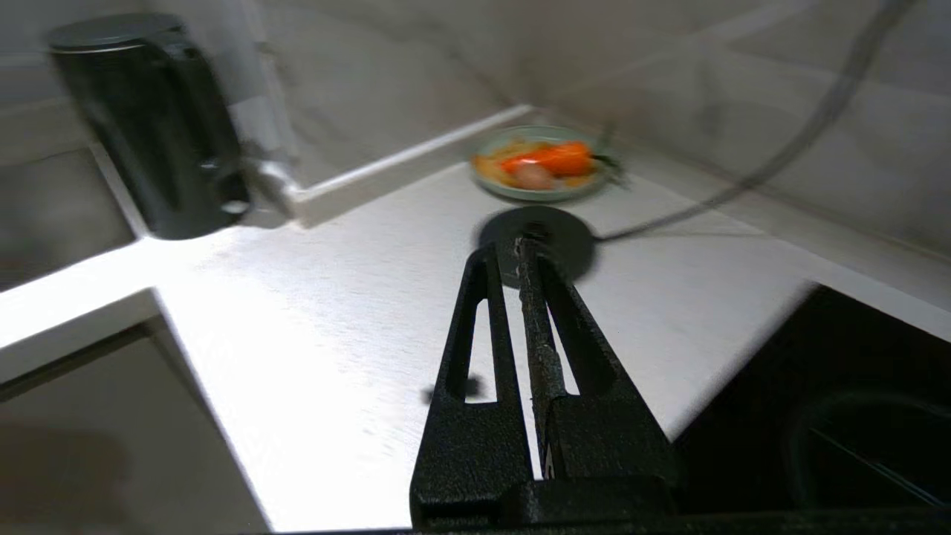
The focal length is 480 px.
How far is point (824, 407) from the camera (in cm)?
39.1
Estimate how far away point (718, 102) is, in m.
0.57
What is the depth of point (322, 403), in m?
0.41
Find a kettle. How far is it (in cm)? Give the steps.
Location: (151, 122)
Edges: (103, 147), (219, 87)
Apparent span = √((219 − 103)² + (147 − 87)²) = 131 px
True span ≈ 14.4 cm
Depth = focal length × true span / apparent span = 480 × 14.4 / 131 = 52.8 cm
